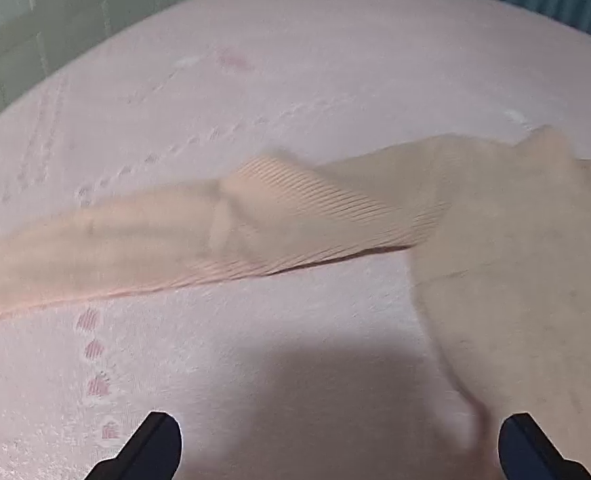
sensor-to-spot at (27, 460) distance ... 18.0 cm
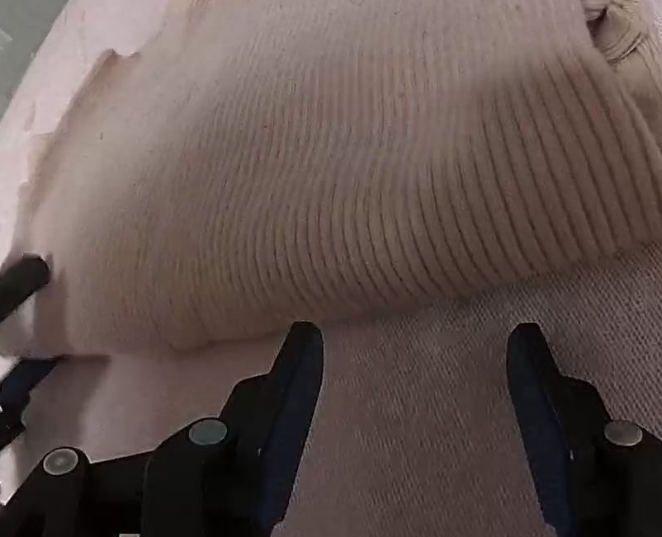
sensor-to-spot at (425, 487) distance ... 11.9 cm
